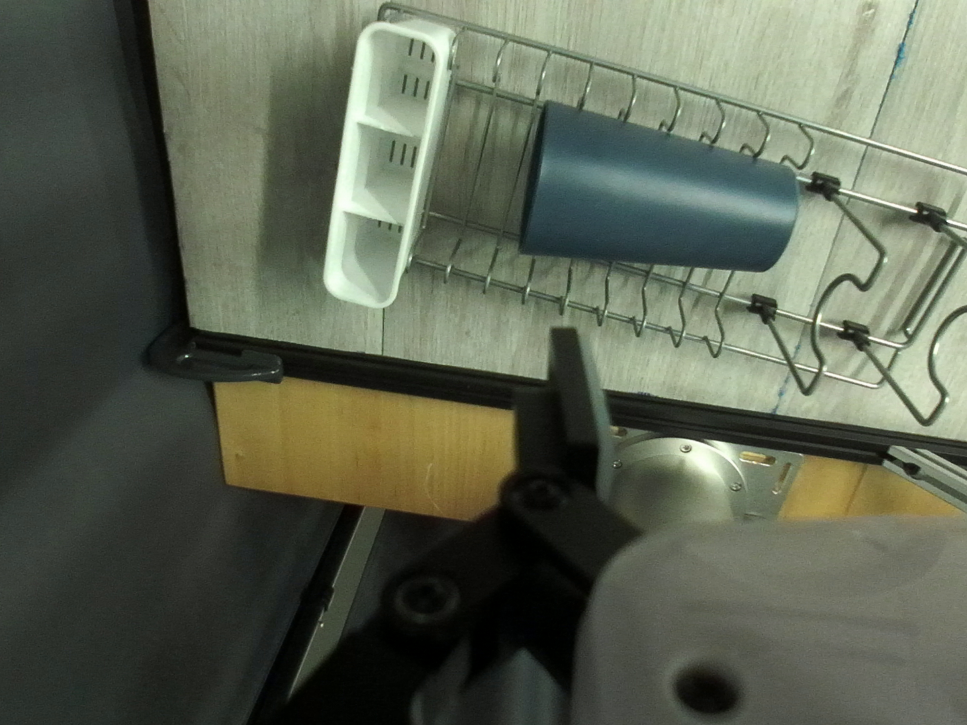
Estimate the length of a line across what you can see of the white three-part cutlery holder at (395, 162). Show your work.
Physical size ≈ 5.0 cm
Opposite edges: (339, 154), (431, 169)
Apparent size = √((431 - 339)² + (169 - 154)²) = 93 px
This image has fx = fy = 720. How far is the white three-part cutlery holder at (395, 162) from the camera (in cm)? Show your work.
Distance = focal length × physical size / apparent size = 720 × 5.0 / 93 = 38.7 cm
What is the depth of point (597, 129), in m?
0.396
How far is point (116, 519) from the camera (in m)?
0.503
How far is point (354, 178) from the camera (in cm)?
40.5
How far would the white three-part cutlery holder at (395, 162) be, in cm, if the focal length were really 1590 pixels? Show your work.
Distance = focal length × physical size / apparent size = 1590 × 5.0 / 93 = 85.5 cm
